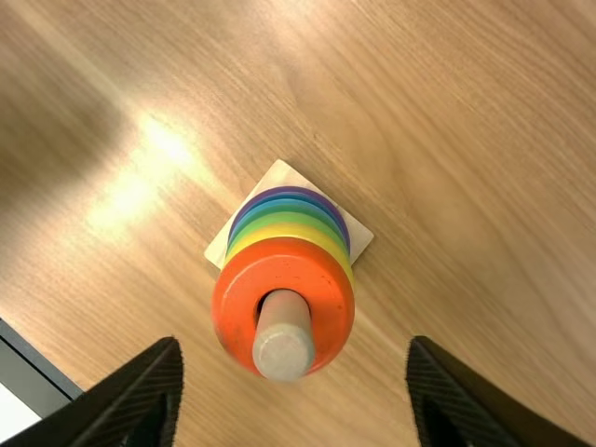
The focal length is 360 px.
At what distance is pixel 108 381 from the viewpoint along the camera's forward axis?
6.9cm

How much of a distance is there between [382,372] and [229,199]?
0.567 ft

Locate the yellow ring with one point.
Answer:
(289, 230)

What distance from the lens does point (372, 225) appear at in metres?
0.264

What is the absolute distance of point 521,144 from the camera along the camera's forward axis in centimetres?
26.1

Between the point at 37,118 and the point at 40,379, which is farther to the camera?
the point at 40,379

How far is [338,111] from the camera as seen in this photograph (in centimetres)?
25.7

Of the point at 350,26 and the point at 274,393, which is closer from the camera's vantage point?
the point at 350,26

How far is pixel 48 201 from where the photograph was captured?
25.7 cm

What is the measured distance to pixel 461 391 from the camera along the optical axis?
0.210 feet

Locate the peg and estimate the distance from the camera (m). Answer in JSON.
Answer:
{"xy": [284, 345], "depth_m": 0.084}

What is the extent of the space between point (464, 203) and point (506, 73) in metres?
0.098

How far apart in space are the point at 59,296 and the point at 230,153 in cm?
16.4

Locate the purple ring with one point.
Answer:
(291, 190)

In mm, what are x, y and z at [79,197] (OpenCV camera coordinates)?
(-152, -19, 257)

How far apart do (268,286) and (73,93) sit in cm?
22.9

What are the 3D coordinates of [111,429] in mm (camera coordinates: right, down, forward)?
(-32, 36, 63)

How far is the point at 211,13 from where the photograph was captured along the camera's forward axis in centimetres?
24.9

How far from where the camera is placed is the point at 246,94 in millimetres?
255

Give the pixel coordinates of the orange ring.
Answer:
(233, 303)
